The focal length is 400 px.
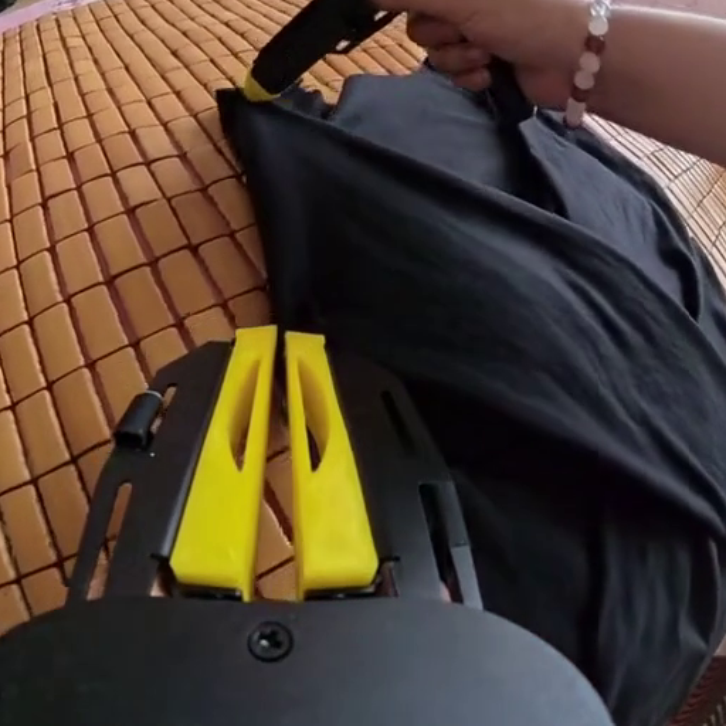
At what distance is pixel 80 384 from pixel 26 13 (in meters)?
0.688

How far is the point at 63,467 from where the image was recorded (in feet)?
0.527

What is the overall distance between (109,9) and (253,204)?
488 mm

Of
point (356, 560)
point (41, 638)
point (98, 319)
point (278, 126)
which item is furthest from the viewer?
point (278, 126)

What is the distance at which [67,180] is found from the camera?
219mm

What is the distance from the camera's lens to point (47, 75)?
0.262 metres

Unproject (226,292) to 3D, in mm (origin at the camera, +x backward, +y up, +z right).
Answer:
(-219, 40, -79)

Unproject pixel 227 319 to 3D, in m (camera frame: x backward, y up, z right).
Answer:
(-0.213, 0.024, -0.075)

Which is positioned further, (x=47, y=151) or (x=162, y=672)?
(x=47, y=151)

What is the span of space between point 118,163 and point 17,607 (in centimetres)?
29.8

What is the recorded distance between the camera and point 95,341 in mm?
188

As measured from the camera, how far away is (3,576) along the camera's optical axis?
0.431ft

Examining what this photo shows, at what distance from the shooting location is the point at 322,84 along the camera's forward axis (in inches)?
12.78

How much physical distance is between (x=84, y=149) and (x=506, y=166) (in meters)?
0.353

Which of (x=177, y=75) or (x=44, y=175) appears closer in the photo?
(x=44, y=175)

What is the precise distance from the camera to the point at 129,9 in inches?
13.50

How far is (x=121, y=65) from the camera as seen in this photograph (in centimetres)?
28.4

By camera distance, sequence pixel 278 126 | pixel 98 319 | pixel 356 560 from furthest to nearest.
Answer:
pixel 278 126 > pixel 98 319 > pixel 356 560

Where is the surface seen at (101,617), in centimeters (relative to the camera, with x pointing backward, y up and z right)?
(-4.4, -3.9, -3.6)

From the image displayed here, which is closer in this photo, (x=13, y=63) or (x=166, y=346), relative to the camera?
(x=166, y=346)

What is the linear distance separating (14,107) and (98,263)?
25.7cm

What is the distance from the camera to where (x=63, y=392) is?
0.173 m
